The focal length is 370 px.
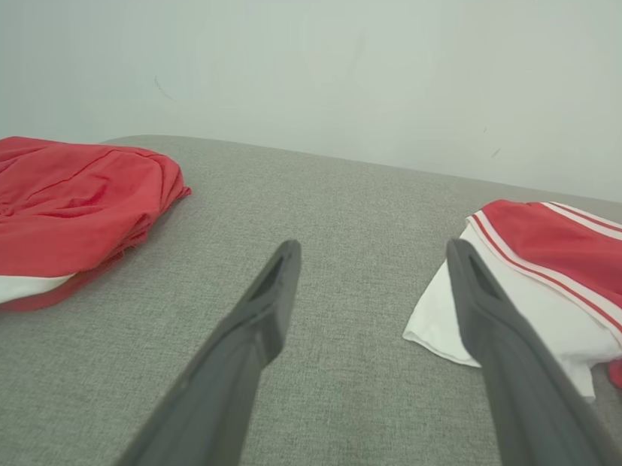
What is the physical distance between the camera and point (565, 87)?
0.541 m

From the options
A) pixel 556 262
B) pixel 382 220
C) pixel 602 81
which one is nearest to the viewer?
pixel 556 262

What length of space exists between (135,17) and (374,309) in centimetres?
60.6

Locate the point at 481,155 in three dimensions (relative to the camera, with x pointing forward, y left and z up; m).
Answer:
(0.615, -0.305, 0.140)

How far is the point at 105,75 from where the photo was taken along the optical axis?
64.9 centimetres

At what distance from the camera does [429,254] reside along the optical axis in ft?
0.955

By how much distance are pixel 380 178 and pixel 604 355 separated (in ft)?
0.934

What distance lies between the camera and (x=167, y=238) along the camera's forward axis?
0.296m

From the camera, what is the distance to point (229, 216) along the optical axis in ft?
1.069

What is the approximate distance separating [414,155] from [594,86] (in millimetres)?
316

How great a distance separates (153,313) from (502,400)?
0.218 m

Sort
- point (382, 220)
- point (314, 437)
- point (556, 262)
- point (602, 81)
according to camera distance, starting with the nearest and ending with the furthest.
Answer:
point (314, 437)
point (556, 262)
point (382, 220)
point (602, 81)

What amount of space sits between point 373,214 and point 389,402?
184 millimetres

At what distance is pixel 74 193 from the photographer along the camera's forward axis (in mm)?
316

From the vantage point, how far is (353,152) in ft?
2.123

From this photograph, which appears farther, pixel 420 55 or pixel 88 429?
pixel 420 55

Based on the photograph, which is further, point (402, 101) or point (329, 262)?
point (402, 101)

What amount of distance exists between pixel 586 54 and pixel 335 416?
0.656 metres

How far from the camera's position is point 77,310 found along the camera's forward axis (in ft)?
0.787

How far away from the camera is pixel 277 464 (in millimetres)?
173

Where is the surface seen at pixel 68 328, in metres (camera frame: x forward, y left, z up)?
(0.229, 0.138, -0.056)

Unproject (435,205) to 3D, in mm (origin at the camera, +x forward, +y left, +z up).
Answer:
(367, -131, 29)

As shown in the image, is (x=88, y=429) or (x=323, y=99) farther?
(x=323, y=99)
